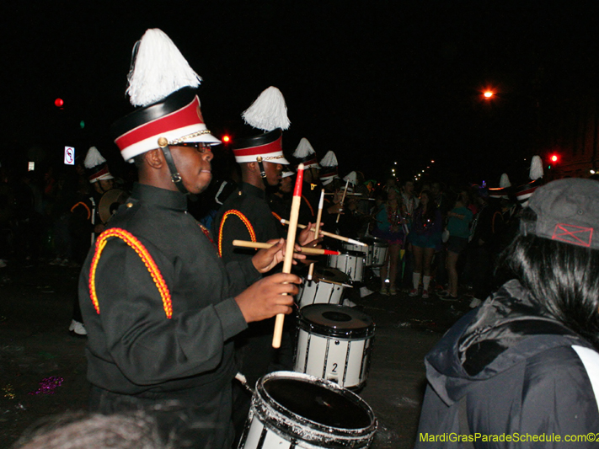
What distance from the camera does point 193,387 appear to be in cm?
177

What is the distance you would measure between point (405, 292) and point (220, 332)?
8.32 meters

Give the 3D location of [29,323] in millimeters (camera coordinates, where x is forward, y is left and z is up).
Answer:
(6037, 4135, -1512)

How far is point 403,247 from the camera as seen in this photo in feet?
30.8

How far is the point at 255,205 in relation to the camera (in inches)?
135

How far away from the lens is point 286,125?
402cm

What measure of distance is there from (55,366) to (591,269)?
5397mm

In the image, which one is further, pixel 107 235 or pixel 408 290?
pixel 408 290

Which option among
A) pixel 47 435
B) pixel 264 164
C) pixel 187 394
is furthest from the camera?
pixel 264 164

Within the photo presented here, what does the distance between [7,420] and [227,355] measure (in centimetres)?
312

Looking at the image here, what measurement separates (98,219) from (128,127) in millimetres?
4804

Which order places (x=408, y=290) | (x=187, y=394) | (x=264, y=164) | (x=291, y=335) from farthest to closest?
(x=408, y=290), (x=291, y=335), (x=264, y=164), (x=187, y=394)

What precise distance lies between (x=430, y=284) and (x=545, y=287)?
928 centimetres

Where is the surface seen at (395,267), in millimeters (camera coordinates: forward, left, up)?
(9064, -2157, -967)

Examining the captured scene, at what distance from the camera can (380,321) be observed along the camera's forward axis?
716 centimetres

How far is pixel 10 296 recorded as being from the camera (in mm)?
7212

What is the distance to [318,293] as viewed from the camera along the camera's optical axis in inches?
208

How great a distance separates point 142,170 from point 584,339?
72.0 inches

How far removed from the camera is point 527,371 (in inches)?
42.9

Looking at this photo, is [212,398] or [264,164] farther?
[264,164]

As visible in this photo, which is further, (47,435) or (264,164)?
(264,164)

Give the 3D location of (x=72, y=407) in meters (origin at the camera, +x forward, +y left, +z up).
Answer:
(3.93, 2.27, -1.82)

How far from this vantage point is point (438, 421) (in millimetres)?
1384
